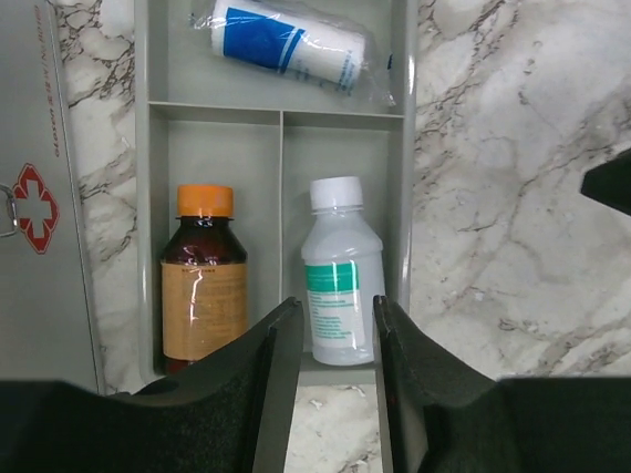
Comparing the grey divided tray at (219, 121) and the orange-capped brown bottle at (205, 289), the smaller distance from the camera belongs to the orange-capped brown bottle.
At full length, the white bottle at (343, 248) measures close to 0.10 metres.
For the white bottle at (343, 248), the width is 0.04 metres.
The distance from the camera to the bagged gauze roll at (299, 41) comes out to 0.22 metres.
